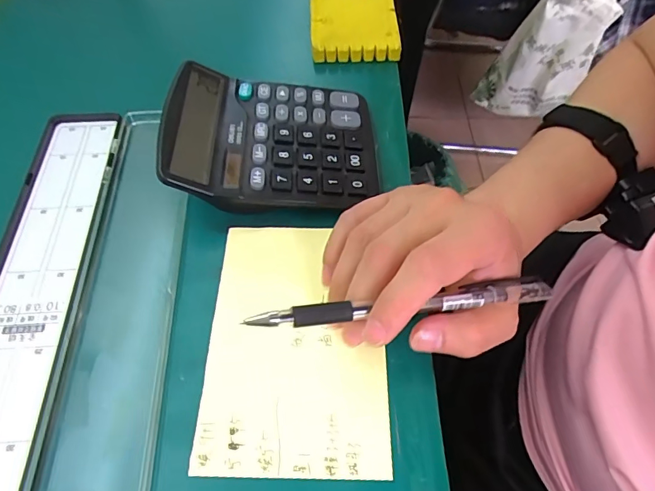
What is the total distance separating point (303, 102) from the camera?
332 millimetres

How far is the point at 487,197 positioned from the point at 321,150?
11.9cm

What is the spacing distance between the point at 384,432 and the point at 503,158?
129.0cm

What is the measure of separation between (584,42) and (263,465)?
1.082 meters

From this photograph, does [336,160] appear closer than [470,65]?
Yes

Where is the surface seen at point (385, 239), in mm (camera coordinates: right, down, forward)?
(30, -3, 222)

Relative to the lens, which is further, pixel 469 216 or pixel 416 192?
pixel 416 192

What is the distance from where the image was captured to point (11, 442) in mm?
222

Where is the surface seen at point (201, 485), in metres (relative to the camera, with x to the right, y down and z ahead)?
(-0.062, 0.118, 0.215)

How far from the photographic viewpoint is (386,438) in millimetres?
225

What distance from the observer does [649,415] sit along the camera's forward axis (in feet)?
0.804

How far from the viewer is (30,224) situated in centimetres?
29.2

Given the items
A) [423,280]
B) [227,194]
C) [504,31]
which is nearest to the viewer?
[423,280]

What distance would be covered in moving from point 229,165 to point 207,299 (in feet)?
0.296

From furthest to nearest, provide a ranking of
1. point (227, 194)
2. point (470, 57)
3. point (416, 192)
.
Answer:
point (470, 57) → point (227, 194) → point (416, 192)

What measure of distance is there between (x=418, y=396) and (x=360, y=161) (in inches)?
6.41

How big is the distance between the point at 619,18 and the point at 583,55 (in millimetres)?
94

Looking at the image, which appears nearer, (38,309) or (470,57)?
(38,309)

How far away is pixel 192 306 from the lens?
266 millimetres

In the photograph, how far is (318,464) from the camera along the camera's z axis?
0.220 meters

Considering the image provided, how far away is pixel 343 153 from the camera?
1.017ft

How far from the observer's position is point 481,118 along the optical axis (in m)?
1.452

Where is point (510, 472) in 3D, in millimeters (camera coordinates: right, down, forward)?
(154, 190, 365)
